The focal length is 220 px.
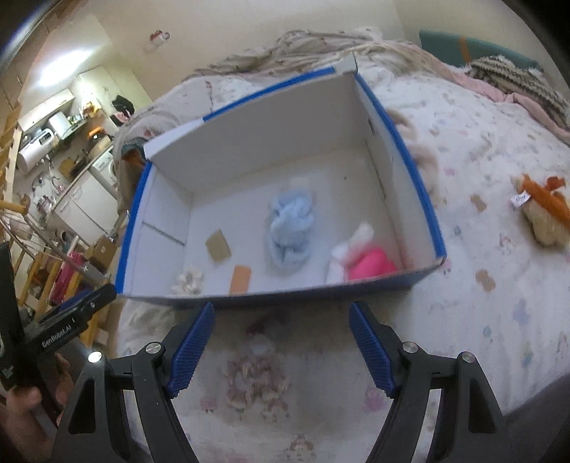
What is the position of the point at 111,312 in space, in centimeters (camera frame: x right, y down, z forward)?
(-128.8, 48.9, 122.0)

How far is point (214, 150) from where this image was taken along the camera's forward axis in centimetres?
29.5

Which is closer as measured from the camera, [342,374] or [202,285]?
[342,374]

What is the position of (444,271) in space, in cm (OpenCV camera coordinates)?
(17.1, 2.6, 18.6)

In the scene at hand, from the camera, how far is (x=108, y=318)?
3.956ft

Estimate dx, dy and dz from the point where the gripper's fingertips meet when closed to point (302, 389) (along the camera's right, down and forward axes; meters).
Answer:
(0.018, 0.100, 0.049)

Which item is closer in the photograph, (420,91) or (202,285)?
(202,285)

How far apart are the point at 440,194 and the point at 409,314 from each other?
16.9cm

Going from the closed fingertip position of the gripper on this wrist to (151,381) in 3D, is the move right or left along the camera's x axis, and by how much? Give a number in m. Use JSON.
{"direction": "left", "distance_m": 0.045}

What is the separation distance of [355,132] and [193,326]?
0.986 feet

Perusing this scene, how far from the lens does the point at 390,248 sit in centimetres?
22.3

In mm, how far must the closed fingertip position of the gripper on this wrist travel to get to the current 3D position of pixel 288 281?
126

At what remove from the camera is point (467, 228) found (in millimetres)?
194

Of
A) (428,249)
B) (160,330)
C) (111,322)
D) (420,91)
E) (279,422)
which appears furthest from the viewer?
(111,322)

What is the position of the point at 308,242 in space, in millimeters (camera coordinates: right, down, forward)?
(30, -6, 256)

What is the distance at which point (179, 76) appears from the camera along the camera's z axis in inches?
45.72

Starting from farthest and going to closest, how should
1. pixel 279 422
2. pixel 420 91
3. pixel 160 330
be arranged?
pixel 420 91, pixel 160 330, pixel 279 422

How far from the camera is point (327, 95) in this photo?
0.215 meters

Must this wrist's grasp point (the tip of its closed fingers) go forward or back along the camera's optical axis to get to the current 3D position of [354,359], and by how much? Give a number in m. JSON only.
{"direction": "forward", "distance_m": 0.051}

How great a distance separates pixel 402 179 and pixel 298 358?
0.631 feet

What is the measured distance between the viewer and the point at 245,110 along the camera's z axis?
0.770ft

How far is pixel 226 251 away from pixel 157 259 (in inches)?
4.34

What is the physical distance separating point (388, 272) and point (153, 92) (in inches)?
80.25

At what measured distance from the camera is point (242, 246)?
11.80 inches

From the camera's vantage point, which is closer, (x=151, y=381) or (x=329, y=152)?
(x=151, y=381)

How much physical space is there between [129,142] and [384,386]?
73.0cm

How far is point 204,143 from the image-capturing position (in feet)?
0.916
